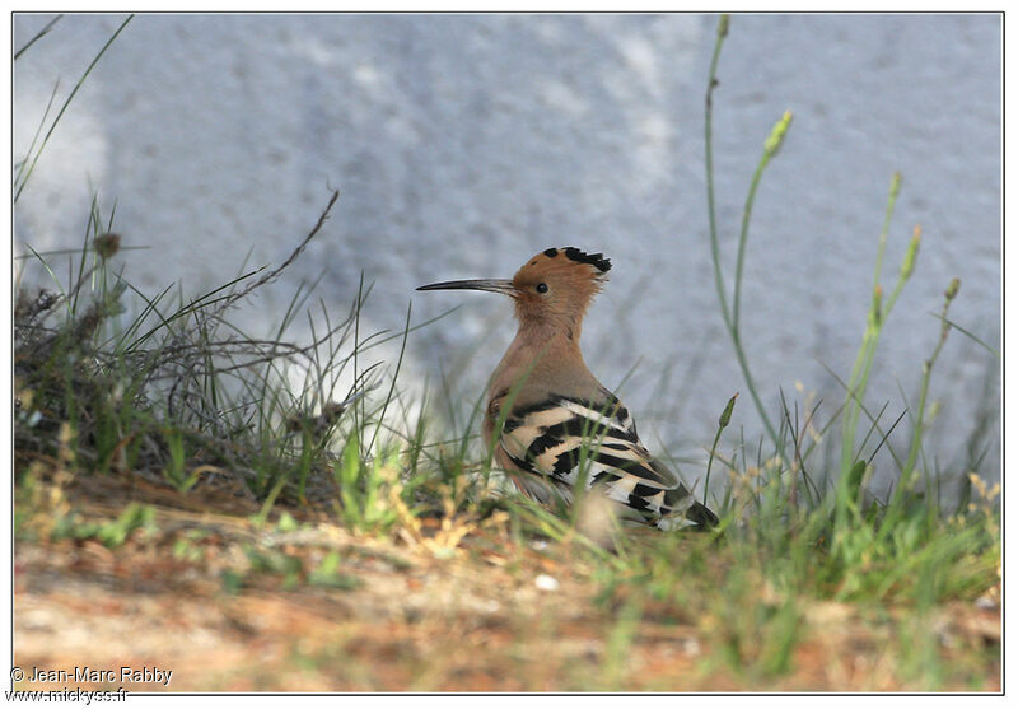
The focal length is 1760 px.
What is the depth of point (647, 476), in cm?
88.0
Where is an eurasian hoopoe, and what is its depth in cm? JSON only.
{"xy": [570, 400], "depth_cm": 95.7}
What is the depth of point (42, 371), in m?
0.774
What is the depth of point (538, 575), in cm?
71.0
